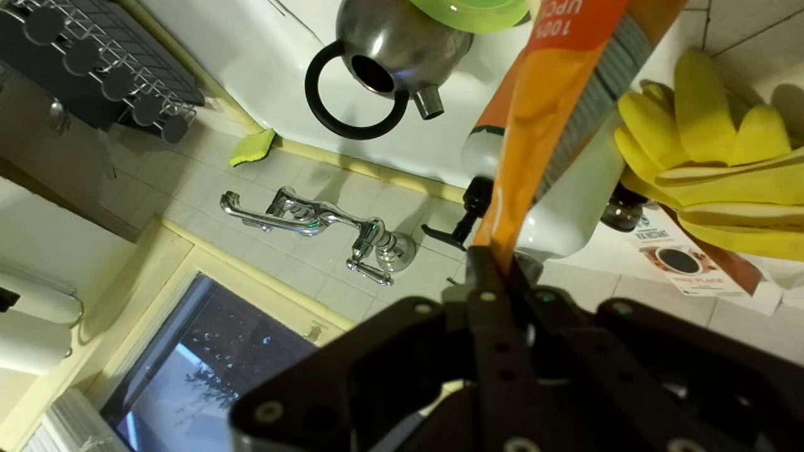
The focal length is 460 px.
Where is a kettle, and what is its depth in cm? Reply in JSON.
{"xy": [400, 51], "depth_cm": 61.1}
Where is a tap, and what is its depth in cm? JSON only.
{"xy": [316, 214], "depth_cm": 76.2}
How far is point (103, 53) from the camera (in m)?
0.80
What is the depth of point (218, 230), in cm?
100.3
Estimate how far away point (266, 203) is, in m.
0.98
